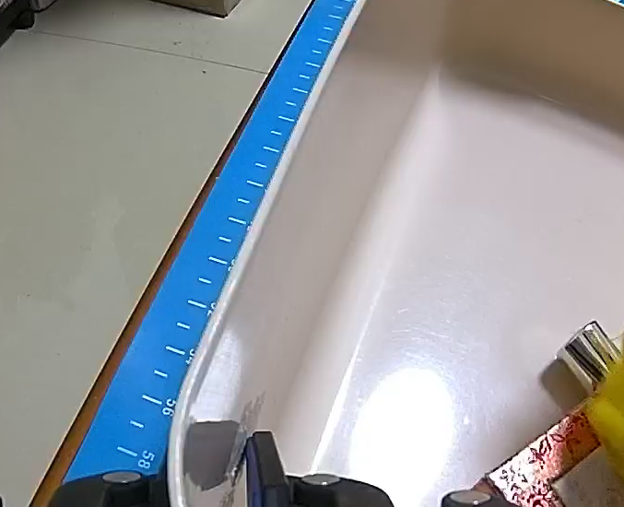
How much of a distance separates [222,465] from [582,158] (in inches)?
9.88

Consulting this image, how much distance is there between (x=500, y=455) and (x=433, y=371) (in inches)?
1.50

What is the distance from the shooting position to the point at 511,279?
26.2 cm

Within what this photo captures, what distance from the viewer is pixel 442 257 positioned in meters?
0.26

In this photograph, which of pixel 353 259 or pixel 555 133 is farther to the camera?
pixel 555 133

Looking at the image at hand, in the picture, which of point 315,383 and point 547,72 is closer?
point 315,383

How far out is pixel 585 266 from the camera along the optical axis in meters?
0.27

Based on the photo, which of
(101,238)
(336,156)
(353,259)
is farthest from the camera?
(101,238)

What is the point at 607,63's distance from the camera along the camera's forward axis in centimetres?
30.1

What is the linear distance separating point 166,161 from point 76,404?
1.126ft

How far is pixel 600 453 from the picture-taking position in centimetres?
18.7

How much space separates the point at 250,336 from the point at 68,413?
62.3 cm

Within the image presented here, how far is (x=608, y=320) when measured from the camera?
0.26 metres

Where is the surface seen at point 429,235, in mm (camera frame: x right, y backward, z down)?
(47, -268, -7)

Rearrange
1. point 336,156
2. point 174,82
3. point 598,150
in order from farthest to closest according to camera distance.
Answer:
point 174,82 > point 598,150 > point 336,156

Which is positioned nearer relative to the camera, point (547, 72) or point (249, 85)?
point (547, 72)

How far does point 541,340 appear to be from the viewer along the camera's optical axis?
0.25 metres

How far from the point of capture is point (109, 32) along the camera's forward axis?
1.01 m

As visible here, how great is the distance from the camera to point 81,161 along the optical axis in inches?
33.94

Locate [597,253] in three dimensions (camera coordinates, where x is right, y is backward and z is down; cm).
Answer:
(12.1, -27.3, -0.1)

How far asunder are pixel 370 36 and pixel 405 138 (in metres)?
0.12

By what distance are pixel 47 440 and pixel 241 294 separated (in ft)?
2.09

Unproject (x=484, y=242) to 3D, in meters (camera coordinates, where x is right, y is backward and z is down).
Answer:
(0.069, -0.270, -0.005)
